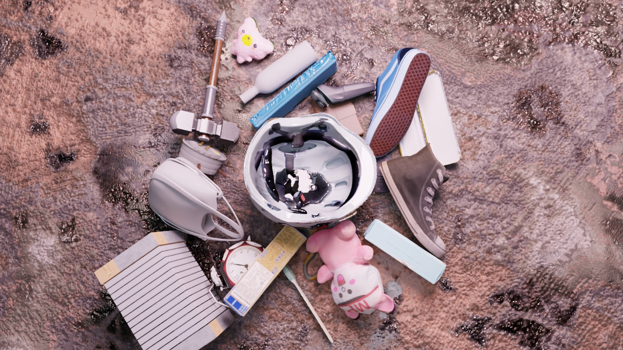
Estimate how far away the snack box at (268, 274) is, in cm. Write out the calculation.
Edges: (297, 230), (232, 309)
Real size ≈ 21.5 cm
Apparent size = √((297 - 232)² + (309 - 230)²) = 102 px
Focal length ≈ 450 px
Distance = focal length · real size / apparent size = 450 · 21.5 / 102 = 94.9 cm
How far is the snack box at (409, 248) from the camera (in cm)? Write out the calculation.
Edges: (367, 227), (441, 275)
Real size ≈ 18.8 cm
Apparent size = √((441 - 367)² + (275 - 227)²) = 88 px
Distance = focal length · real size / apparent size = 450 · 18.8 / 88 = 96.1 cm
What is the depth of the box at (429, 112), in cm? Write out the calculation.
Edges: (430, 71), (454, 163)
Real size ≈ 21.0 cm
Apparent size = √((454 - 430)² + (163 - 71)²) = 95 px
Distance = focal length · real size / apparent size = 450 · 21.0 / 95 = 99.5 cm
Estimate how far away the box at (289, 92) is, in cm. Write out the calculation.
Edges: (255, 128), (336, 58)
Real size ≈ 23.8 cm
Apparent size = √((336 - 255)² + (128 - 58)²) = 107 px
Distance = focal length · real size / apparent size = 450 · 23.8 / 107 = 100.1 cm
